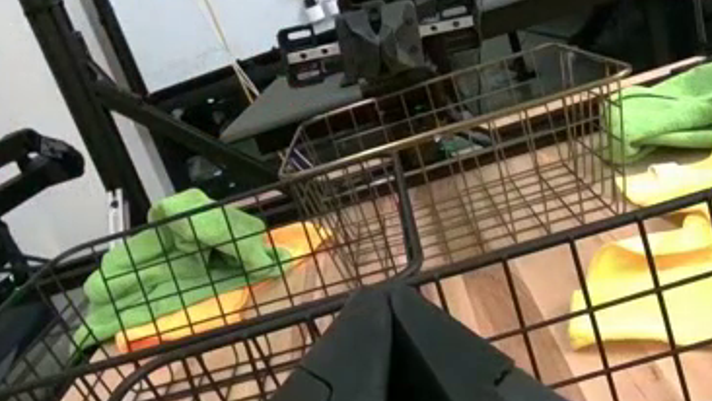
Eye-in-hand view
Checking: how far is point (166, 26) from my camera right now?
A. 5.96m
B. 2.07m
C. 3.51m
D. 10.13m
C. 3.51m

Checking: how far is point (234, 0) from my camera right now?
A. 5.13m
B. 3.48m
B. 3.48m

Using depth, how far is point (253, 39) from point (631, 49)?
A. 1.31m
B. 1.92m
B. 1.92m

Point (172, 45) is how far from the camera?
A. 1.78m
B. 0.90m
C. 0.45m
D. 3.54m
D. 3.54m

How far away does point (253, 39) sit from the point where this was shot?
A. 2.40m
B. 3.52m
C. 5.17m
D. 7.59m
B. 3.52m

closer to camera: point (205, 8) or point (631, 49)?
A. point (631, 49)
B. point (205, 8)
A. point (631, 49)

